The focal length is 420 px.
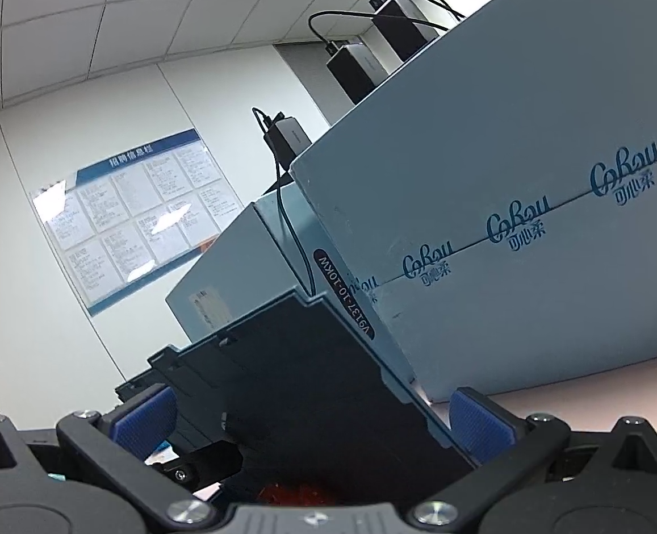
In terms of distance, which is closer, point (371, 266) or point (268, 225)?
point (371, 266)

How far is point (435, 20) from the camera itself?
10.796ft

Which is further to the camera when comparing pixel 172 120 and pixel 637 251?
pixel 172 120

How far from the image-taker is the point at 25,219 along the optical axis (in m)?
1.718

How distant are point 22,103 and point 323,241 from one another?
7.898 ft

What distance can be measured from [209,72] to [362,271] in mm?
2847

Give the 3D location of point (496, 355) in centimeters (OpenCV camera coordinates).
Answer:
(13.5, 6.9, 31.6)

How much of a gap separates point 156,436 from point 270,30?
11.364 ft

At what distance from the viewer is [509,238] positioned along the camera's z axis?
272mm

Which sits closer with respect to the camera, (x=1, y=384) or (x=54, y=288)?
(x=1, y=384)

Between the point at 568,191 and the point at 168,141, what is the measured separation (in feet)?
8.175

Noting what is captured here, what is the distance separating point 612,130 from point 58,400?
2.084 m

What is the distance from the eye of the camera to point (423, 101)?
27.1 cm

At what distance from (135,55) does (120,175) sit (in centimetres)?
85.7

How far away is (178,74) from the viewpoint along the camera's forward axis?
253.3 centimetres

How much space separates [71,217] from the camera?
1.877 meters

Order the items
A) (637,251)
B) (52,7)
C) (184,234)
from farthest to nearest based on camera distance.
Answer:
(184,234)
(52,7)
(637,251)

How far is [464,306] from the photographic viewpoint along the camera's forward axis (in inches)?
12.50

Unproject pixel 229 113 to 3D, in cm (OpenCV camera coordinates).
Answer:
(-66.7, -105.1, 269.3)

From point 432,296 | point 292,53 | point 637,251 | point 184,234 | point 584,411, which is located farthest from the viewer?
point 292,53

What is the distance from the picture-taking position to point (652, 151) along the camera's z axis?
18.6 centimetres

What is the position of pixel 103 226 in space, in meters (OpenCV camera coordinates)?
(-1.164, -0.223, 1.972)

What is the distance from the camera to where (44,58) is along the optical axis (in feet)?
5.515
